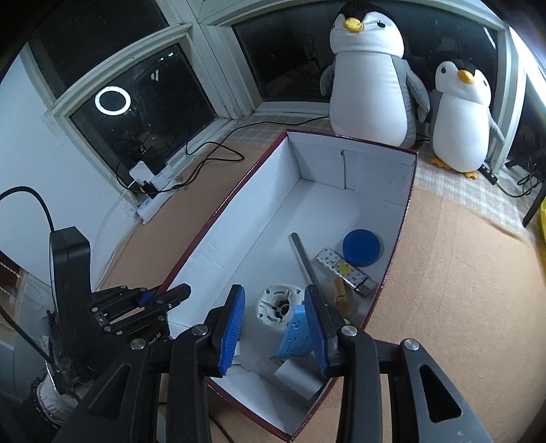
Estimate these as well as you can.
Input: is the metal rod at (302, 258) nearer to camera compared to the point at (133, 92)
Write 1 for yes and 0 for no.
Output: 1
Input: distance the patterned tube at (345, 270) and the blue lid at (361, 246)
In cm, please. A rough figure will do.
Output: ~4 centimetres.
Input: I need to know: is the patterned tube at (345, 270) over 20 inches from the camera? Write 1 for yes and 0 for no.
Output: 0
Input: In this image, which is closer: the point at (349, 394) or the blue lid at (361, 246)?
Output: The point at (349, 394).
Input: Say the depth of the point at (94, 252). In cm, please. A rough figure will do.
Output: ~38 centimetres.
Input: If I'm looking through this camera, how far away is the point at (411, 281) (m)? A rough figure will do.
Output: ~0.22 metres.
